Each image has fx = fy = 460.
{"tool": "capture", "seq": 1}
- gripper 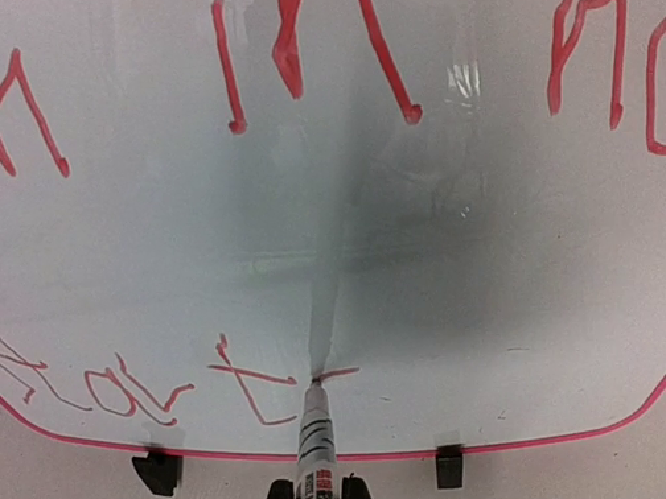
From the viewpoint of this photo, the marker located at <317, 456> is 4 inches away.
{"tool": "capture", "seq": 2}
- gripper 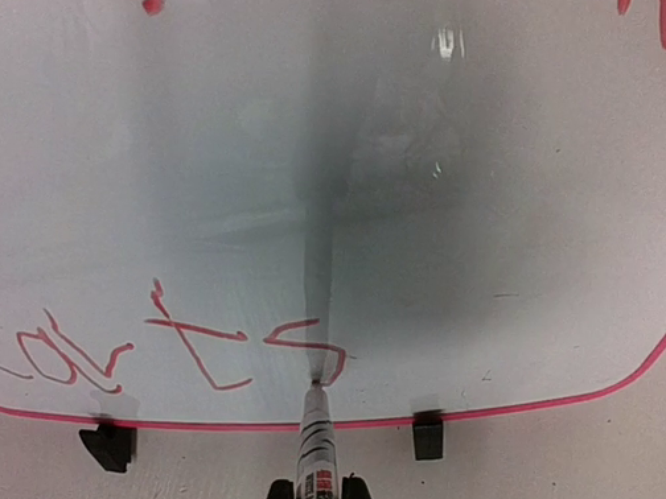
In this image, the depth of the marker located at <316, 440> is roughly 4 inches.
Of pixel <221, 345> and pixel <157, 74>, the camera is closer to pixel <157, 74>.
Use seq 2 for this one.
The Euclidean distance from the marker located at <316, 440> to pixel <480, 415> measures 4 inches.
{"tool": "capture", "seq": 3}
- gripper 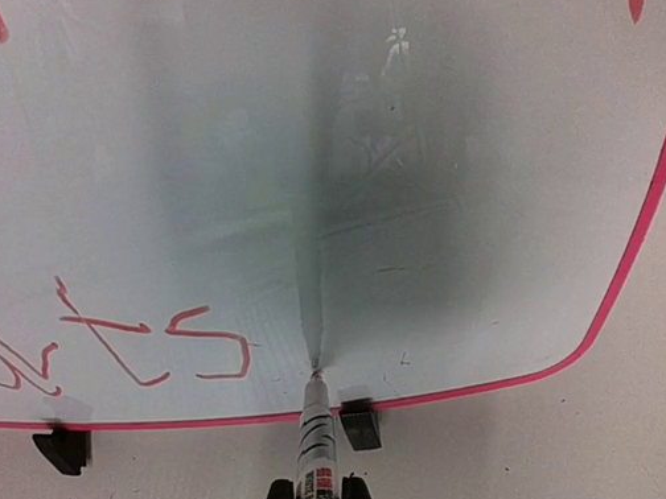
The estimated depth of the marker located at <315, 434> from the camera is 4 inches.
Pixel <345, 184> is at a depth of 4 inches.
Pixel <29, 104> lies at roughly 3 inches from the camera.
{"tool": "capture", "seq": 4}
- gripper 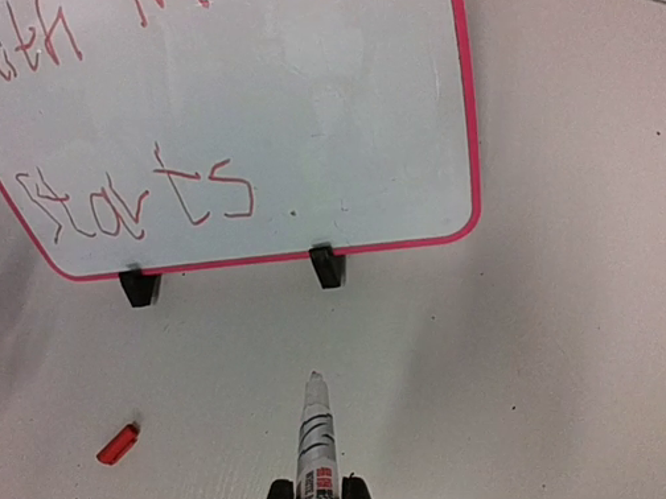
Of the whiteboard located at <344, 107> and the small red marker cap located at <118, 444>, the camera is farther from the small red marker cap.
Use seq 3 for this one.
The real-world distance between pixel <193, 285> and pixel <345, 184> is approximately 2 inches.
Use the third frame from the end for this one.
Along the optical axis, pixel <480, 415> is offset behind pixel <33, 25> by 5 inches.
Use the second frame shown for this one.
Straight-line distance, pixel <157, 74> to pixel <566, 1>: 3 inches.
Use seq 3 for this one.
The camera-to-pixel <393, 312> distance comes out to 6 inches.
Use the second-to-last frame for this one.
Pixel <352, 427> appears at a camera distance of 7 inches.
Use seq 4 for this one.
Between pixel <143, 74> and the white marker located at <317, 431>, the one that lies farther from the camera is pixel <143, 74>.
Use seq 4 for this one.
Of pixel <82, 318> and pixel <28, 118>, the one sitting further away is pixel <82, 318>.
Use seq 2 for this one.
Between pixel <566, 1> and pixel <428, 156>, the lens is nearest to pixel <566, 1>.
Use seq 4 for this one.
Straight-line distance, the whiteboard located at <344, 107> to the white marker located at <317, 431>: 7 inches.
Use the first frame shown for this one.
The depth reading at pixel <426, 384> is 6 inches.
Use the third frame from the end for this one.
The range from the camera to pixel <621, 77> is 3 inches.
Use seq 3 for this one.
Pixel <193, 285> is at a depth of 5 inches.
